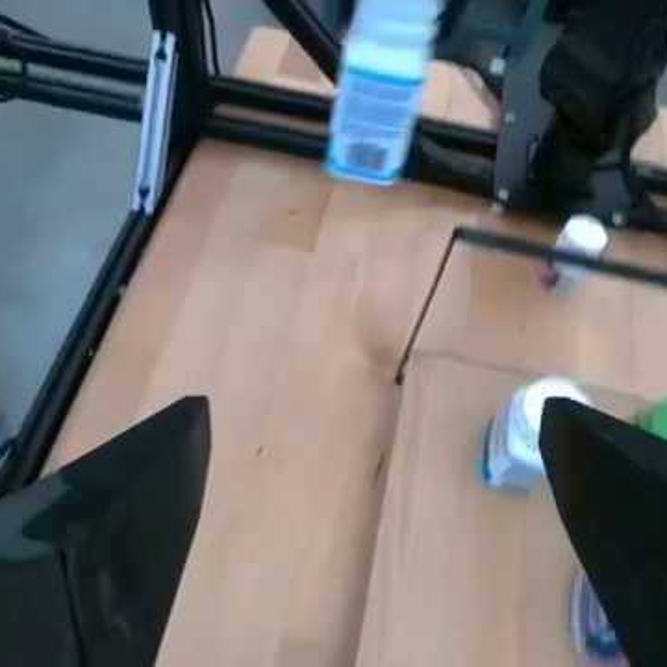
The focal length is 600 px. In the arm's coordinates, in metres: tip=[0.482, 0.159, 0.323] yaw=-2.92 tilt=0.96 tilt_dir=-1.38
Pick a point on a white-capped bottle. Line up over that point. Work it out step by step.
White-capped bottle: pixel (386, 28)
Spot straight below the gripper: (306, 652)
Error right in the picture ≈ 0.020 m
Error up in the picture ≈ 0.202 m
Picture right, in the arm's axes = (cos(yaw), sin(yaw)) = (cos(-2.92), sin(-2.92)) = (-0.976, -0.220)
Picture up, in the arm's axes = (-sin(yaw), cos(yaw)) = (0.220, -0.976)
Move = error right × picture right + error up × picture up = 0.020 × (-0.976, -0.220) + 0.202 × (0.220, -0.976) = (0.025, -0.202) m
Goal = tip + move = (0.482, 0.159) + (0.025, -0.202) = (0.507, -0.043) m
Length of the move = √(0.025² + (-0.202)²) = 0.204 m
Lined up before moving (within 0.02 m)? 0.204 ≥ 0.02, so no
